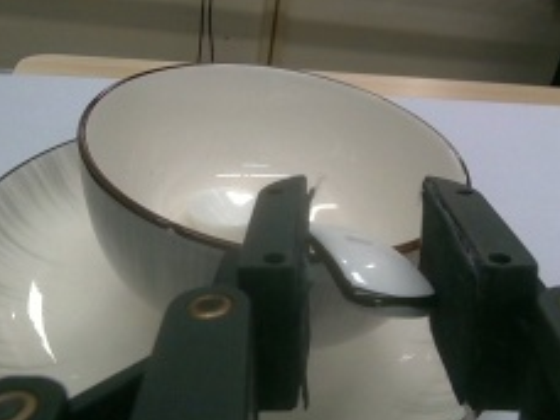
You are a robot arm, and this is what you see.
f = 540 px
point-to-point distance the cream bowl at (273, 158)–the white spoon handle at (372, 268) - 4.7 inches
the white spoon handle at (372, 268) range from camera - 3.6 inches
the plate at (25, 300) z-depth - 6.8 inches
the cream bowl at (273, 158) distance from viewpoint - 8.0 inches
